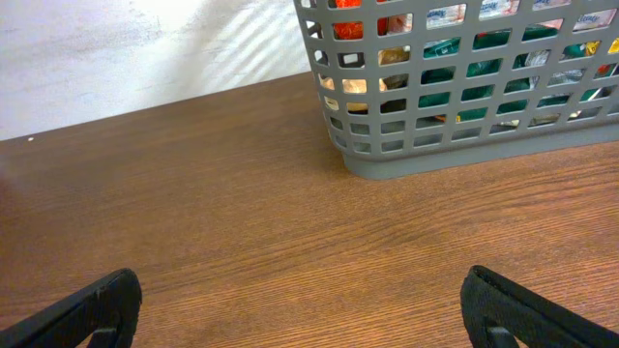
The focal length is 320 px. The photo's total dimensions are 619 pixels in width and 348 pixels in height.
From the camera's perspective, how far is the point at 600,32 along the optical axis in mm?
225

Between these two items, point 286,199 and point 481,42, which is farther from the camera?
point 286,199

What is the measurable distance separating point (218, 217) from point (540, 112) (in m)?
0.328

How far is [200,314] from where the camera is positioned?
25.7 cm

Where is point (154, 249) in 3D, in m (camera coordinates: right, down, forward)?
(-0.161, 0.077, 0.319)

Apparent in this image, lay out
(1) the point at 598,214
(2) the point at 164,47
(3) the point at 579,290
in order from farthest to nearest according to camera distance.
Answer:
1. (2) the point at 164,47
2. (1) the point at 598,214
3. (3) the point at 579,290

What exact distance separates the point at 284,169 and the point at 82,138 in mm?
407

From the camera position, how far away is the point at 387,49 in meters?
0.237

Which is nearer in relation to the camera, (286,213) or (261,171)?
(286,213)

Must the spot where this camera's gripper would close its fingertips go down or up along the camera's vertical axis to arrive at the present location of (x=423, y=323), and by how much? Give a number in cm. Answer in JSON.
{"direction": "down", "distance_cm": 7.2}

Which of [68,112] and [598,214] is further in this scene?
[68,112]

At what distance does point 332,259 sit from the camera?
0.276m

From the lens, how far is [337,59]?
24.3 centimetres

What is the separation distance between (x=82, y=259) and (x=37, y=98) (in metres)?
0.409

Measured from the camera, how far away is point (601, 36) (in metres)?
0.227

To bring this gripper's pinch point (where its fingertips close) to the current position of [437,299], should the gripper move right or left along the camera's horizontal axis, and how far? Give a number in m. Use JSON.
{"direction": "right", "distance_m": 0.096}

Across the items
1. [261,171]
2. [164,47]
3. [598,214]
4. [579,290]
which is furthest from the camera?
[164,47]

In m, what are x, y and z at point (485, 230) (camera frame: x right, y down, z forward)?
(0.151, 0.048, 0.271)

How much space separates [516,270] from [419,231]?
7.8 centimetres

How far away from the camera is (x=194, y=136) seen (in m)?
0.483

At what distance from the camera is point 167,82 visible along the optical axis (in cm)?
57.3

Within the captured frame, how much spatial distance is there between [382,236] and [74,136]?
0.573 metres

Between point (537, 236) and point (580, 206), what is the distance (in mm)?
56

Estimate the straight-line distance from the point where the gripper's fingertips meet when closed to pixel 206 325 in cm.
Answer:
19.5

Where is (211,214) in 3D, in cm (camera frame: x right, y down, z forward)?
(-11.0, 4.3, 34.5)

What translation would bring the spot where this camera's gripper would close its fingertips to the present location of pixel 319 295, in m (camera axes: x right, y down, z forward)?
(0.008, 0.063, 0.157)

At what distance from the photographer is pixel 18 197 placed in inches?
17.22
